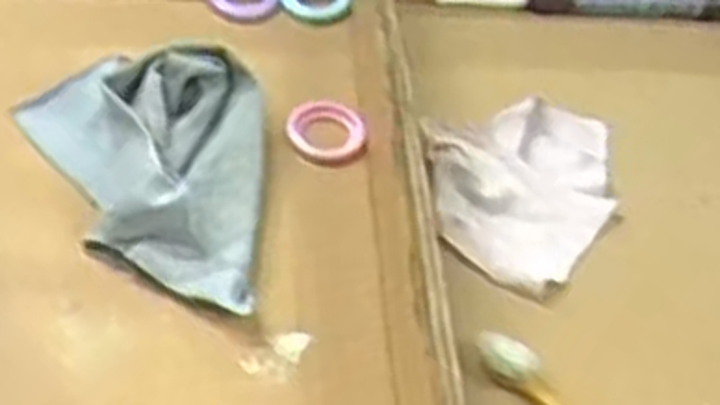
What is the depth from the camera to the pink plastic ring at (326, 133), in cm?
63.2
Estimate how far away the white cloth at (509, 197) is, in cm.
61.1
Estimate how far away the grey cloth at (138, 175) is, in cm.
58.5
